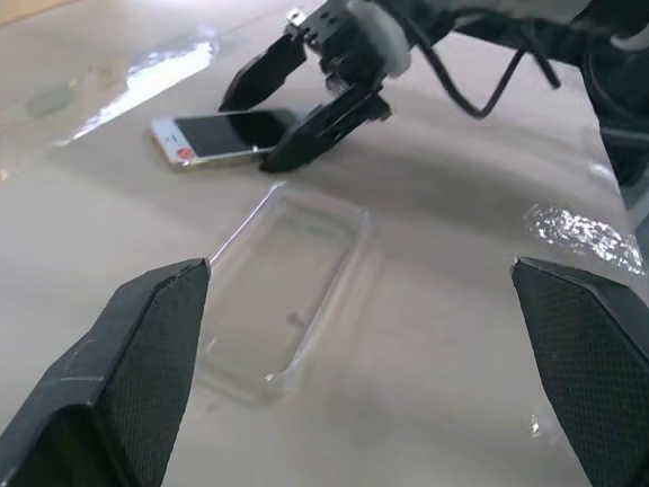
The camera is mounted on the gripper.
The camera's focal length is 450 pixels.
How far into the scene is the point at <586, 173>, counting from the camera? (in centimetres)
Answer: 34.5 centimetres
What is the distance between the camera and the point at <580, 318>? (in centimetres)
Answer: 7.5 centimetres
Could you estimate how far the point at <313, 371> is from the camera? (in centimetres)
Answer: 16.9 centimetres
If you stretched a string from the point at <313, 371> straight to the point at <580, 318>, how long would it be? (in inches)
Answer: 4.4 inches
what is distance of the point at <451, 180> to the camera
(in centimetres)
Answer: 29.9 centimetres
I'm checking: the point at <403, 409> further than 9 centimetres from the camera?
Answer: yes
